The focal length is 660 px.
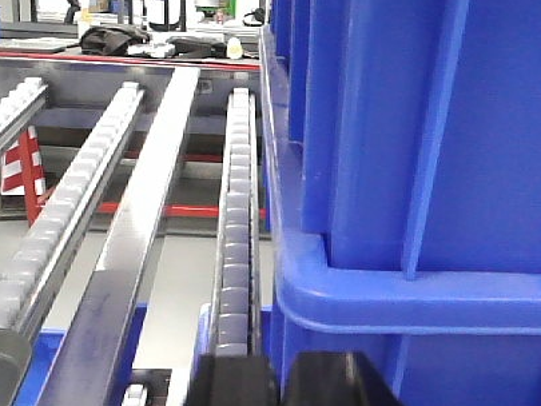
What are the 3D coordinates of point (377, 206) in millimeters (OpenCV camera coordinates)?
(38, 1, 237)

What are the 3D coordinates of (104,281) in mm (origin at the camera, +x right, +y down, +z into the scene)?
(-123, 58, 491)

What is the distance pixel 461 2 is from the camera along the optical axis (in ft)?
0.663

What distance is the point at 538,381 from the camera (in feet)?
0.867

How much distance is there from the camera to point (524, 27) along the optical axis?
0.697ft

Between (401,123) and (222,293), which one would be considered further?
(222,293)

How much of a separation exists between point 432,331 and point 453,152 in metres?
0.064

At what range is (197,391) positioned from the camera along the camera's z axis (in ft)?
0.323

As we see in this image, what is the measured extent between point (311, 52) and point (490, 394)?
0.154 m

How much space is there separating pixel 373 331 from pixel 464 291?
0.036 m

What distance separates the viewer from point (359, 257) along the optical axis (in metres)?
0.244

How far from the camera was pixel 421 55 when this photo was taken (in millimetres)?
217

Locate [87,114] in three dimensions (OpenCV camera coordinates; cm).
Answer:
(-33.5, -16.3, 121.8)

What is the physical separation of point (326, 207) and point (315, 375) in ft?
0.532

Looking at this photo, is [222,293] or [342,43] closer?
[342,43]

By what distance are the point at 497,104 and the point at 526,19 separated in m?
0.028

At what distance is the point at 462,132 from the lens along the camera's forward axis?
8.94 inches

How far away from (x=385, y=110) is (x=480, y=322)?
8.3 cm

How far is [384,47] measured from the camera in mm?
215

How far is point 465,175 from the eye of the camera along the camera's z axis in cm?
23.3

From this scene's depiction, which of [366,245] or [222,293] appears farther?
[222,293]
